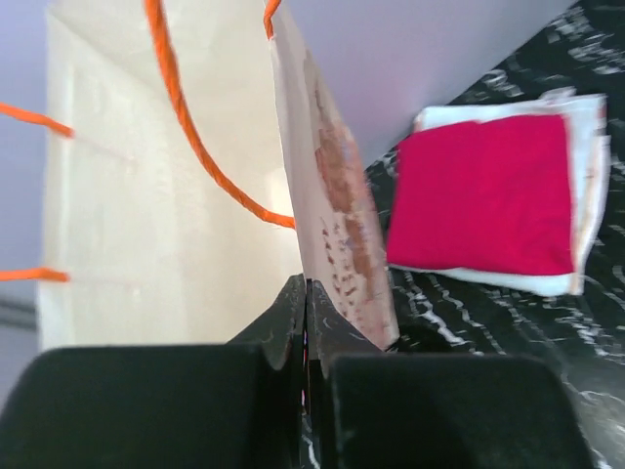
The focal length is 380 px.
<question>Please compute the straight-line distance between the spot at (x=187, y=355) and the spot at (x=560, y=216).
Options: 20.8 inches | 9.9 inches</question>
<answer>20.8 inches</answer>
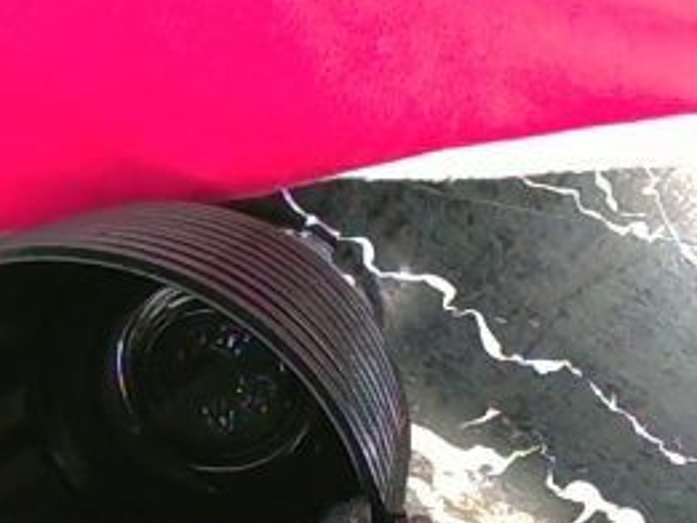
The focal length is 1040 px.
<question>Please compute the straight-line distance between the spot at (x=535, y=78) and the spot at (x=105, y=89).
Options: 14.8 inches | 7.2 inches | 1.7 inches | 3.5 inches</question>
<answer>3.5 inches</answer>
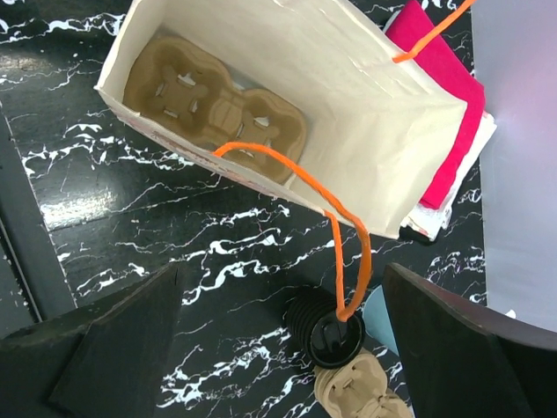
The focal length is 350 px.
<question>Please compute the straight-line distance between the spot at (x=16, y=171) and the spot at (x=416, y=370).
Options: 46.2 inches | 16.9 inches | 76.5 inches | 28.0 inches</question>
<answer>16.9 inches</answer>
